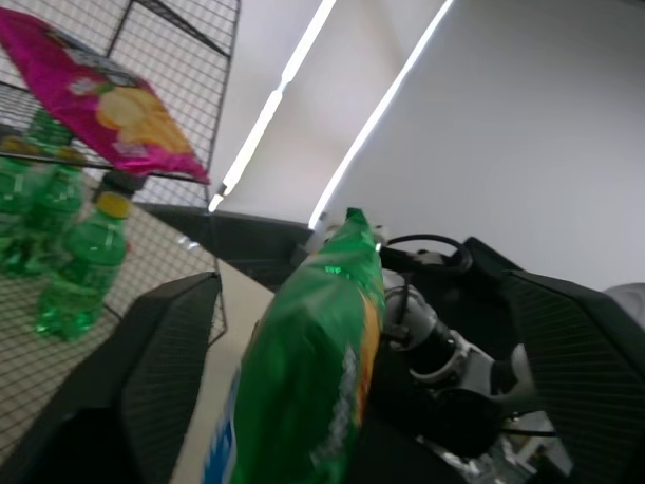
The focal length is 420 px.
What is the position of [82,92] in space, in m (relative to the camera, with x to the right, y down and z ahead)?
(-0.194, -0.121, 0.333)

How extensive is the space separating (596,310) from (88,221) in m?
0.424

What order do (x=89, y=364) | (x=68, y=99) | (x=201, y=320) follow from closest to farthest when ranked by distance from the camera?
(x=89, y=364), (x=201, y=320), (x=68, y=99)

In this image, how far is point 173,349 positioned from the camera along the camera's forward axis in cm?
7.5

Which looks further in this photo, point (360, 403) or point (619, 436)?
point (360, 403)

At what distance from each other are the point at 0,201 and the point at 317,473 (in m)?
0.440

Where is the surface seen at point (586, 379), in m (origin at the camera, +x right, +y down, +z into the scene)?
(0.046, 0.024, 0.071)

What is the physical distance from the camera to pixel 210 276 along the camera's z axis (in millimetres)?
101

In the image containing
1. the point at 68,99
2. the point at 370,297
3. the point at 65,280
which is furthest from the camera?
the point at 65,280

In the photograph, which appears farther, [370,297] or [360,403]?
[370,297]

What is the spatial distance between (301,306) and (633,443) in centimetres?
6.9

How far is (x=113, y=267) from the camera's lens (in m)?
0.411

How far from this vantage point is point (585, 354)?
72mm

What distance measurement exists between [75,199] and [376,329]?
1.412 feet

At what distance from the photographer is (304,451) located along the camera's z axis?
92 mm

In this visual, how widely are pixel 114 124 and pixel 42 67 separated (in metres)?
0.070

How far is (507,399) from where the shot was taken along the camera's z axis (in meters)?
0.391

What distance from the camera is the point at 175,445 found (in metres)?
0.075

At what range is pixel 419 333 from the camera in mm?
418

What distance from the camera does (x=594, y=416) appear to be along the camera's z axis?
0.069 m

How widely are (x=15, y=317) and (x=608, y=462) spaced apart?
1.620 ft

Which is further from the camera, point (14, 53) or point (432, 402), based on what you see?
point (432, 402)

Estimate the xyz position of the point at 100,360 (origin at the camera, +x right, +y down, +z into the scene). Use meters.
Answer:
(-0.034, 0.018, 0.062)
